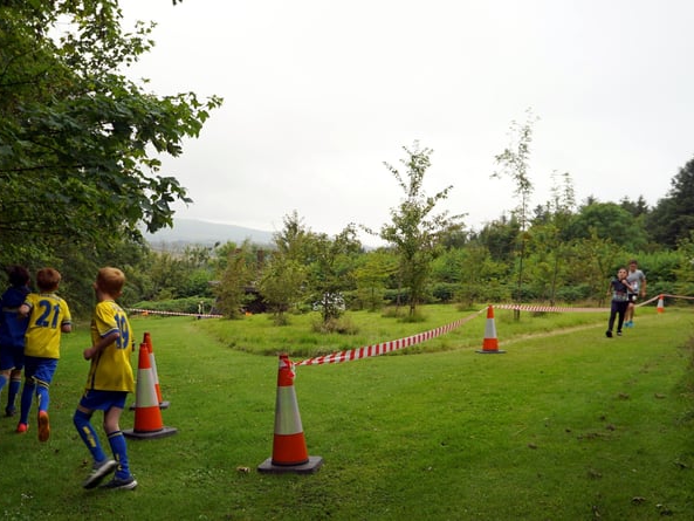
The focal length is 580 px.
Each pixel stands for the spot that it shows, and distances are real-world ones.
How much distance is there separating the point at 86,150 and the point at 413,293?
18542 millimetres

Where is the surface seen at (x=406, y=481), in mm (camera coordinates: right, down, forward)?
(536, 1985, 5187)

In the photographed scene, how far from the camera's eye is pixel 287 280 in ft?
73.2

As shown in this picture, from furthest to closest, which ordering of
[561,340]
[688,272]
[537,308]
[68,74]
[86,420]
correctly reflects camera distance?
[688,272]
[537,308]
[561,340]
[68,74]
[86,420]

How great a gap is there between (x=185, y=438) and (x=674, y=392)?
6.15 meters

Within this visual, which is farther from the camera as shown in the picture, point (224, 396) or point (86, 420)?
point (224, 396)

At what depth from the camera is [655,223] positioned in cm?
6699

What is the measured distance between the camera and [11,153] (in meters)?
4.92

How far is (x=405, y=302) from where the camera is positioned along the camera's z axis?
34042 mm

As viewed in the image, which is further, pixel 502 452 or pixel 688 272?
pixel 688 272

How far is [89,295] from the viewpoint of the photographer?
24.9m

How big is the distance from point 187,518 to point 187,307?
136 ft

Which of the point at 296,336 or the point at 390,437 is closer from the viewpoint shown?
the point at 390,437

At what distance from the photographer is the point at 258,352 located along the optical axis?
15.0 m

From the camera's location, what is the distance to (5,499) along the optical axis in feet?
16.3

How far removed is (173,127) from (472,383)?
19.2 ft

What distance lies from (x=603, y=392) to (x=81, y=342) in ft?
54.6

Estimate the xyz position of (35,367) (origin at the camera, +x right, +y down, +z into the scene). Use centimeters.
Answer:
(-350, 120, 657)

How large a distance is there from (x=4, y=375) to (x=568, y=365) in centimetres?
873

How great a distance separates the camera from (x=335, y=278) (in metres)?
19.6

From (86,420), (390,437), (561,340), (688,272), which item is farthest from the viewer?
(688,272)

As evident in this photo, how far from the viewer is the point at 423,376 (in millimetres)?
10136

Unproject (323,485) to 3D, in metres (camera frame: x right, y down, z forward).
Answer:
(-0.21, 2.03, 5.23)
